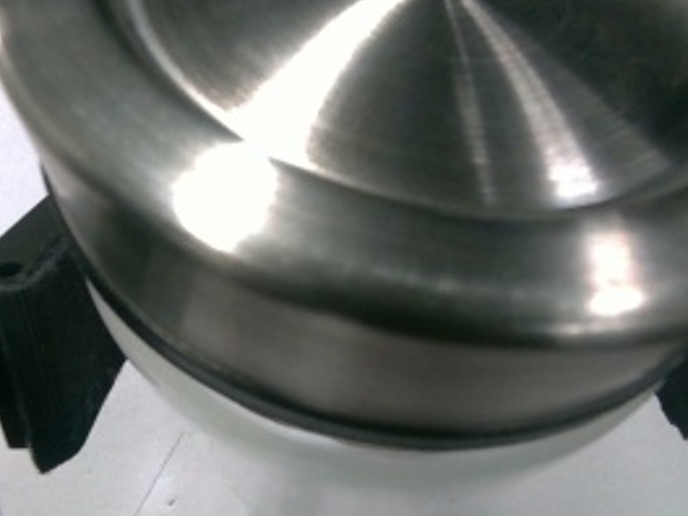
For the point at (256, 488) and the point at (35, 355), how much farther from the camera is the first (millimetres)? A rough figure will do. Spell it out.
One hundred ten millimetres.

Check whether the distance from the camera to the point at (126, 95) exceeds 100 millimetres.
No.

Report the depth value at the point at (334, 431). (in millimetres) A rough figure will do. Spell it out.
Sixty-two millimetres.

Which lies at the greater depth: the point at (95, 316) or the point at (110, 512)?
The point at (110, 512).

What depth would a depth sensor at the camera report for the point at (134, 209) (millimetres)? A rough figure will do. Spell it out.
Forty-eight millimetres.

